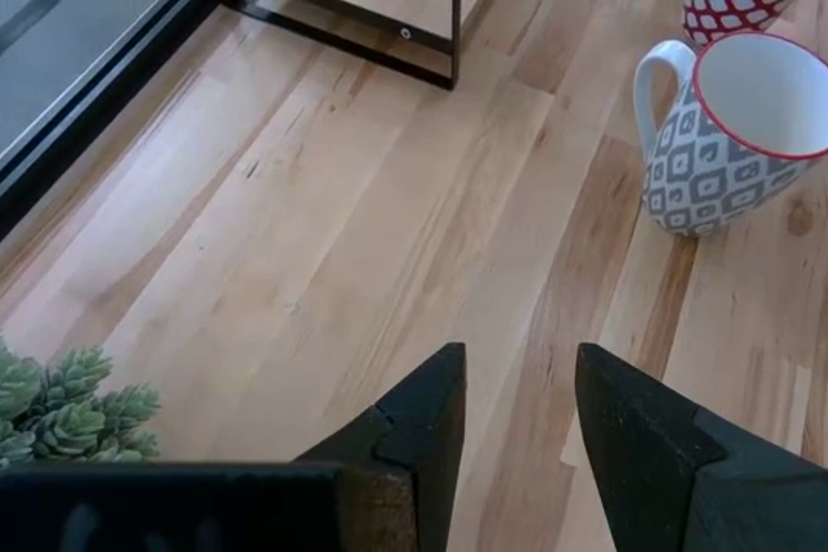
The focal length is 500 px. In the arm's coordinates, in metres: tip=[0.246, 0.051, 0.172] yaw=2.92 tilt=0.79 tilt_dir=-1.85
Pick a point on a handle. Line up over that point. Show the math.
Handle: pixel (672, 52)
Spot straight below the gripper: (483, 456)
Gap right in the picture ≈ 0.099 m
Gap up in the picture ≈ 0.202 m
Picture right, in the arm's axes = (cos(yaw), sin(yaw)) = (cos(2.92), sin(2.92)) = (-0.976, 0.220)
Picture up, in the arm's axes = (-sin(yaw), cos(yaw)) = (-0.220, -0.976)
Move = gap right × picture right + gap up × picture up = 0.099 × (-0.976, 0.220) + 0.202 × (-0.220, -0.976) = (-0.141, -0.175) m
New position = tip + move = (0.246, 0.051) + (-0.141, -0.175) = (0.105, -0.124) m
Length of the move = √((-0.141)² + (-0.175)²) = 0.225 m
Lined up before moving (within 0.02 m)? 0.225 ≥ 0.02, so no
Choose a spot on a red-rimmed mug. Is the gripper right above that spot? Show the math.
Red-rimmed mug: pixel (758, 120)
Spot straight below the gripper: (483, 456)
Gap right in the picture ≈ 0.159 m
Gap up in the picture ≈ 0.182 m
Picture right, in the arm's axes = (cos(yaw), sin(yaw)) = (cos(2.92), sin(2.92)) = (-0.976, 0.220)
Picture up, in the arm's axes = (-sin(yaw), cos(yaw)) = (-0.220, -0.976)
Move = gap right × picture right + gap up × picture up = 0.159 × (-0.976, 0.220) + 0.182 × (-0.220, -0.976) = (-0.195, -0.143) m
New position = tip + move = (0.246, 0.051) + (-0.195, -0.143) = (0.051, -0.092) m
Length of the move = √((-0.195)² + (-0.143)²) = 0.242 m
Lined up (within 0.02 m)? 0.242 ≥ 0.02, so no
